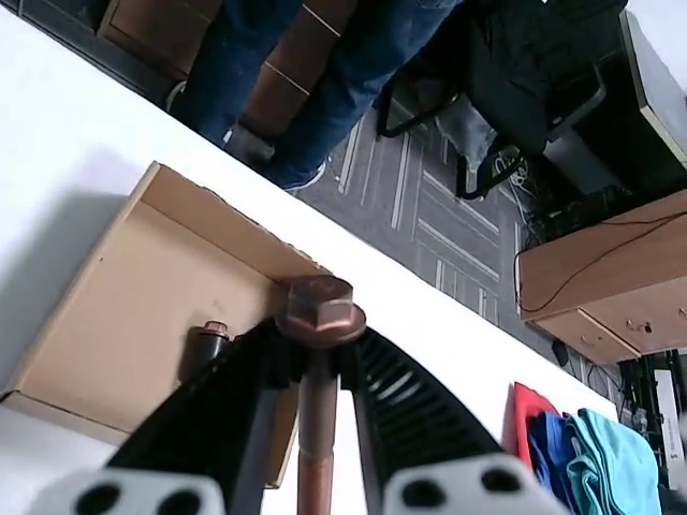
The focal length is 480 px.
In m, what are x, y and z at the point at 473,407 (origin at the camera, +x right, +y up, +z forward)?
(0.138, -0.156, 0.514)

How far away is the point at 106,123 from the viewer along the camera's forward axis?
1.224 ft

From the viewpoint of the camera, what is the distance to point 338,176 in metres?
1.718

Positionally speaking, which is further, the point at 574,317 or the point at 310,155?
the point at 574,317

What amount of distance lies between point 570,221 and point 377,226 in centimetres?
134.0

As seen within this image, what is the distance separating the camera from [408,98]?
7.261 ft

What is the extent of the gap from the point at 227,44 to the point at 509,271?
64.24 inches

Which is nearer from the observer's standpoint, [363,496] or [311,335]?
[311,335]

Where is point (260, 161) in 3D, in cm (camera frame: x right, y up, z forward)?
(-24.8, 29.2, 144.5)

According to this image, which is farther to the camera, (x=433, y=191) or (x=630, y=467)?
(x=433, y=191)

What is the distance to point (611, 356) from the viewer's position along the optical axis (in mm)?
2379

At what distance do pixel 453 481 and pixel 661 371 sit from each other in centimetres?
335.8

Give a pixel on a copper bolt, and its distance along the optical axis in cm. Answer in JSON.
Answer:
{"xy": [319, 313], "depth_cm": 11.5}

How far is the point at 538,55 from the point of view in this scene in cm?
196.0

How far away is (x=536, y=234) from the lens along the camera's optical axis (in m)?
2.525

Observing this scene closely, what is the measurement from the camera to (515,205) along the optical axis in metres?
2.503

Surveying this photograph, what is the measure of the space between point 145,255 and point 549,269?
222.9 centimetres

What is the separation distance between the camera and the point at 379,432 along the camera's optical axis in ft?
0.292
